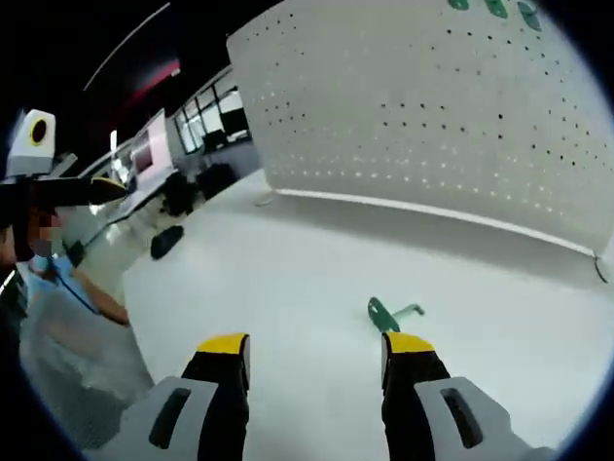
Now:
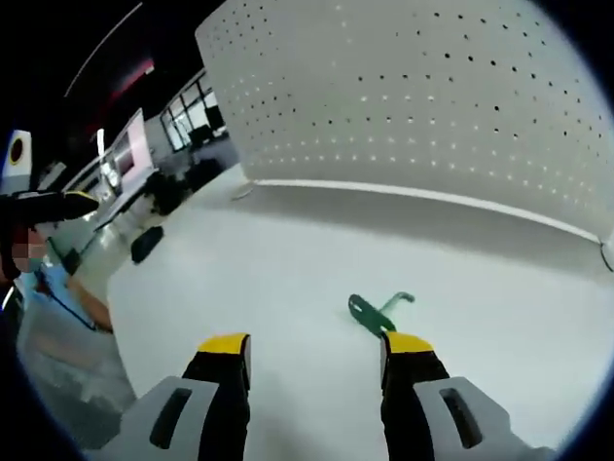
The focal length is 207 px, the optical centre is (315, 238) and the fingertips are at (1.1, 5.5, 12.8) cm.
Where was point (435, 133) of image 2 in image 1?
[444, 156]
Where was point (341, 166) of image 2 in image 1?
[359, 182]
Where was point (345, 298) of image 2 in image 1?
[365, 301]
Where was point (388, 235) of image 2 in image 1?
[402, 247]
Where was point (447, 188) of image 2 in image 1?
[452, 206]
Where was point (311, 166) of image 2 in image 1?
[333, 180]
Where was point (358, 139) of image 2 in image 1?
[375, 159]
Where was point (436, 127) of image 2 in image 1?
[445, 151]
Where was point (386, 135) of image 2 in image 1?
[401, 157]
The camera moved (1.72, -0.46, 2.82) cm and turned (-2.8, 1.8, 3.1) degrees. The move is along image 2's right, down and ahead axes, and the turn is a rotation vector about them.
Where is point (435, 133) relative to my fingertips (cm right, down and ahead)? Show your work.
Same point in image 1: (444, 156)
Lens distortion: too large to triangulate
Depth ~ 17.8 cm
Right of the camera ~ 13.3 cm
Down from the camera ~ -11.7 cm
From the fingertips = (right, down, depth) - fingertips = (13.3, -11.7, 17.8) - (1.1, 5.5, 12.8) = (12.2, -17.2, 5.0) cm
If I closed now, would that point be between the fingertips? no
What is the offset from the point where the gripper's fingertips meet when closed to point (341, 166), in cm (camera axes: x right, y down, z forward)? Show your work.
Same point in image 1: (359, 182)
Lens distortion: small
With the camera's turn undone = (359, 182) rotated by (2.8, -1.8, -3.1) degrees = (349, 169)
Shift in x = 349 - 341 = 8 px, too small to triangulate
Depth ~ 27.7 cm
Right of the camera ~ 3.6 cm
Down from the camera ~ -10.2 cm
From the fingertips = (right, down, depth) - fingertips = (3.6, -10.2, 27.7) - (1.1, 5.5, 12.8) = (2.5, -15.7, 14.9) cm
If I closed now, would that point be between the fingertips? no
